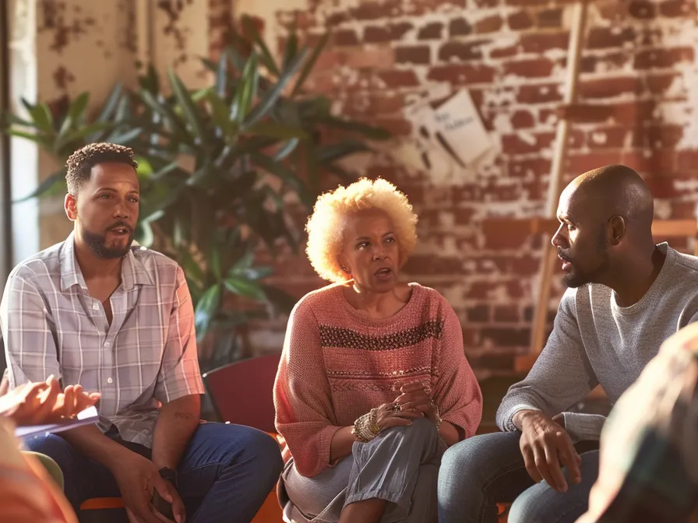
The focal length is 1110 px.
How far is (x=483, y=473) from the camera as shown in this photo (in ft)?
7.85

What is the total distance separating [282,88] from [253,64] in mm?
149

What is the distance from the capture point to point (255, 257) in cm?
462

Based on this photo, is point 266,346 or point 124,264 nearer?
point 124,264

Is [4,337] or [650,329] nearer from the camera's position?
[650,329]

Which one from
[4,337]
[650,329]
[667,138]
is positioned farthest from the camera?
[667,138]

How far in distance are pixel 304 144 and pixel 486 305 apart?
93 cm

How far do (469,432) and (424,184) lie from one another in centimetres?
169

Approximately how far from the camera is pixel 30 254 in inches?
169

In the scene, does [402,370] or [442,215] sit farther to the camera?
[442,215]

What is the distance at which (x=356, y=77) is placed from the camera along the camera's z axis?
4.37m

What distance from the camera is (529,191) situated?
4.13m

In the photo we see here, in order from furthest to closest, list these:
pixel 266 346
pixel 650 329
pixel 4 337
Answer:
1. pixel 266 346
2. pixel 4 337
3. pixel 650 329

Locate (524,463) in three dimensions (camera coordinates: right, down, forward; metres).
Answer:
(0.38, 0.44, 2.42)

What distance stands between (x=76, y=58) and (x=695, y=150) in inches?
93.0

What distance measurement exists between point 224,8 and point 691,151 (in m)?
1.95

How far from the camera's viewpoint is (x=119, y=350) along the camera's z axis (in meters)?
2.87

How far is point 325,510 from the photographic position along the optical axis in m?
2.60

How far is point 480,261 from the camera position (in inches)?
167

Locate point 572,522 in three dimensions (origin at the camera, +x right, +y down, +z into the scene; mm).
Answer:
(427, 498, 2125)

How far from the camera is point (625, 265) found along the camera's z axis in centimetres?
240

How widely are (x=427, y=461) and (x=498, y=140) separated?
185 cm

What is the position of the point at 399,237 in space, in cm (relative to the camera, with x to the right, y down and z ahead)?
(13, -6, 293)
